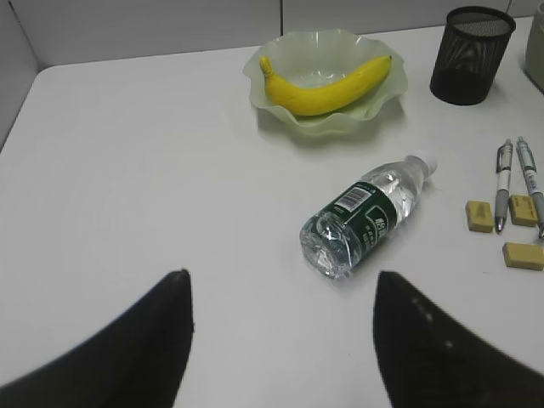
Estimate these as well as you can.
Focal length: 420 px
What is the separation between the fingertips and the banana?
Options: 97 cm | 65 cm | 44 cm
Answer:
44 cm
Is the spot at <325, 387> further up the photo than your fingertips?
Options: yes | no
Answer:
no
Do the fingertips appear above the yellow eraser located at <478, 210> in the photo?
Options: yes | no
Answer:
no
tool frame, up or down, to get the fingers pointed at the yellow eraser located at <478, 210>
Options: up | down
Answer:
down
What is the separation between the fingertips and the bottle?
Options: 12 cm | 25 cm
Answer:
25 cm
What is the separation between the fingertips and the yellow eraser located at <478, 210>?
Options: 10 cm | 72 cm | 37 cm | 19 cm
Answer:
37 cm
